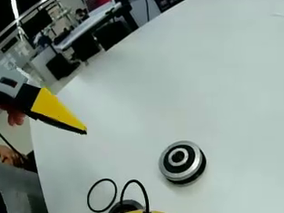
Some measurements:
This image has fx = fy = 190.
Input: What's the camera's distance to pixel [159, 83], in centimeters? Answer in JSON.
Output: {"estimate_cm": 31.7}
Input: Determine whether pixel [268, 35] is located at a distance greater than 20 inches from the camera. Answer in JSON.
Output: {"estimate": false}
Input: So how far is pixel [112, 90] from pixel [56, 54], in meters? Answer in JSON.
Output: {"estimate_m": 3.501}
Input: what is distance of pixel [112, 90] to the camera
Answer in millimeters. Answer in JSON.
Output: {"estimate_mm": 383}
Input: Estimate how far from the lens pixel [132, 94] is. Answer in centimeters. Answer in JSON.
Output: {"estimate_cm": 33.0}
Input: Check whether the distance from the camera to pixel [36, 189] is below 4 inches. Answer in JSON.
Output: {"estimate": false}
